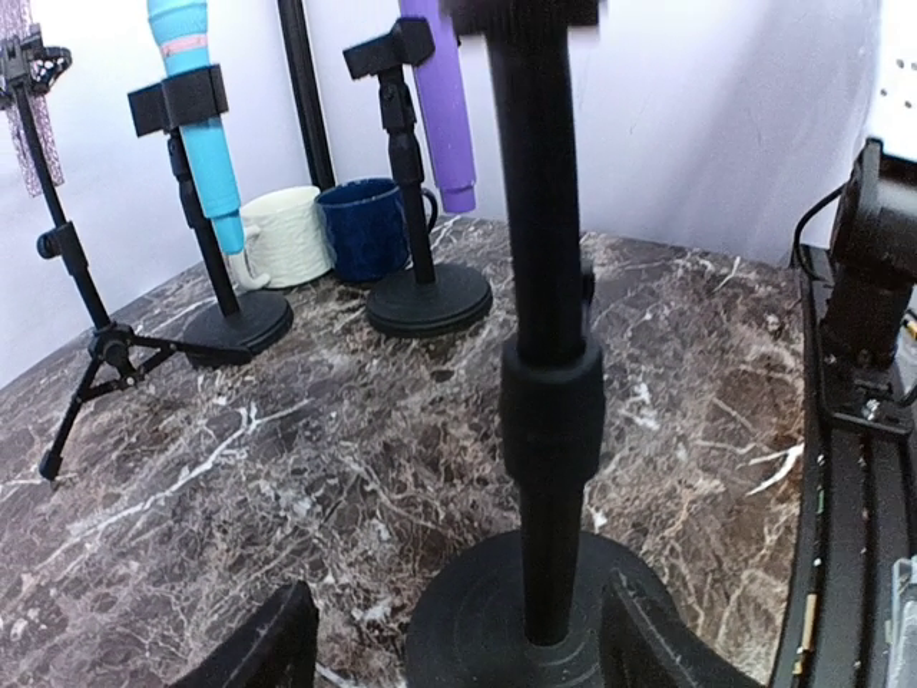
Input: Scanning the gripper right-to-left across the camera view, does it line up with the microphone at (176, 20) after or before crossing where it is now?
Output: after
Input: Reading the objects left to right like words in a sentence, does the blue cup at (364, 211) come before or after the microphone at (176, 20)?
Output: after
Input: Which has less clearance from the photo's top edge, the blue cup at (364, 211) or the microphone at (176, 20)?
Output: the microphone
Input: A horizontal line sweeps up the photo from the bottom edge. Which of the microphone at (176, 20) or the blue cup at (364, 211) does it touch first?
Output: the blue cup
